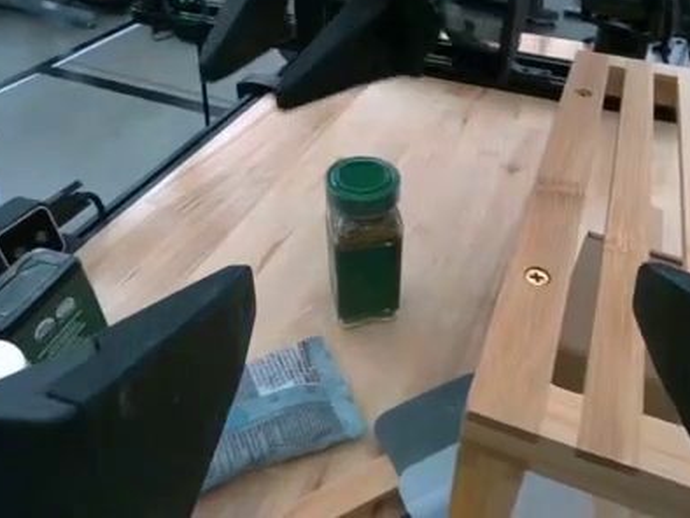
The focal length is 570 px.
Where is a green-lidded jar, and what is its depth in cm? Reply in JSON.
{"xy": [363, 177], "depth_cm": 33.2}
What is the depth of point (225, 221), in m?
0.462
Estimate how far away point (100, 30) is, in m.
2.617
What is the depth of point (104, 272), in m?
0.415
